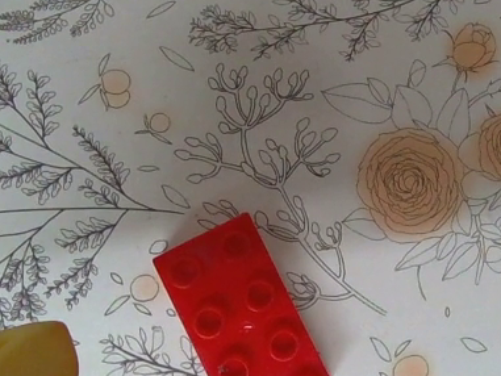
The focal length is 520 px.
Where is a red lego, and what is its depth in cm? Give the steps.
Location: (258, 355)
Endpoints: (198, 356), (295, 308)
Span in pixels = sqrt((295 - 198)**2 + (356 - 308)**2) = 108 px
Actual span ~ 3.1 cm
Depth = focal length * actual span / span in pixels = 520 * 3.1 / 108 = 14.9 cm
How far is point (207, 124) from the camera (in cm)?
17.6
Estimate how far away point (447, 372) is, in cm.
17.7
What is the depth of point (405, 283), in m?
0.179
